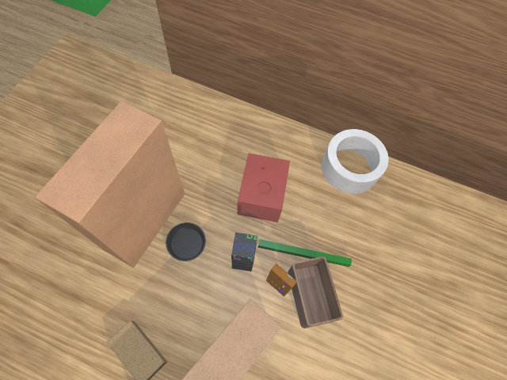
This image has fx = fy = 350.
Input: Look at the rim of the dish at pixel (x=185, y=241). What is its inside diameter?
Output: 6.0 cm
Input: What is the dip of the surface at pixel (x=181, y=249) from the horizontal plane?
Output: 0 degrees
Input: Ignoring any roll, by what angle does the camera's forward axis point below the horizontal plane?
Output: 65 degrees
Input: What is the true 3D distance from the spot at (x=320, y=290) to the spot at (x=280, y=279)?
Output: 10.2 cm
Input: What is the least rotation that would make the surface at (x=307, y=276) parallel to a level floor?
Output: 0 degrees
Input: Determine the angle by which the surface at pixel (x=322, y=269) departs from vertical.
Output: 1 degree
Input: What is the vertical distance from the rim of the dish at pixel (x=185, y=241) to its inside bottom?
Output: 1.3 cm
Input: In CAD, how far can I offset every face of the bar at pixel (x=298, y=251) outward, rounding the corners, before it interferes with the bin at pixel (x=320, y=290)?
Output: 0.7 cm
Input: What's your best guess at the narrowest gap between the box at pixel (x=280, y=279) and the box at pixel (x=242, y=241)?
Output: 2.6 cm
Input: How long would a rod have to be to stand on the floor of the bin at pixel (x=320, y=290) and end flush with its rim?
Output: 4.9 cm
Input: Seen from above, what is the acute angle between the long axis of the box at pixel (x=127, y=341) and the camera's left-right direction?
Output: 45 degrees
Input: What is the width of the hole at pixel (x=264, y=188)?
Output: 2.3 cm
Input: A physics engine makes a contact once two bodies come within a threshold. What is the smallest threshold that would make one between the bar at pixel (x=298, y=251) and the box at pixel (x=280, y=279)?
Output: 4.0 cm
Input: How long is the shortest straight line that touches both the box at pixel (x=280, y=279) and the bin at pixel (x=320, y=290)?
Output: 0.6 cm
